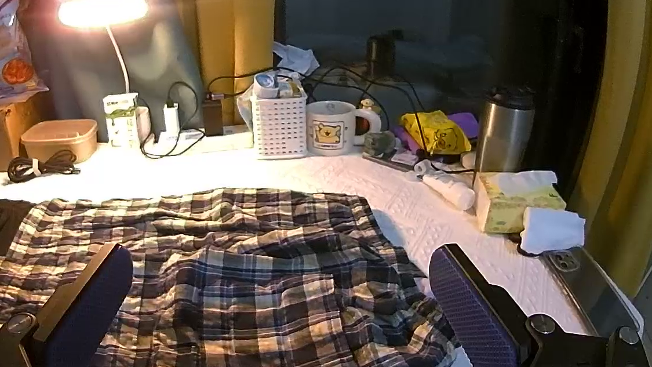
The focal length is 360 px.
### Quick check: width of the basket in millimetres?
95 millimetres

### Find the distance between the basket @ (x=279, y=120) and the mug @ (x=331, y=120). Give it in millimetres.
96 millimetres

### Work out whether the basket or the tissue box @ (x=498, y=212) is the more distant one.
The basket

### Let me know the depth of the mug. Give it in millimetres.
653 millimetres

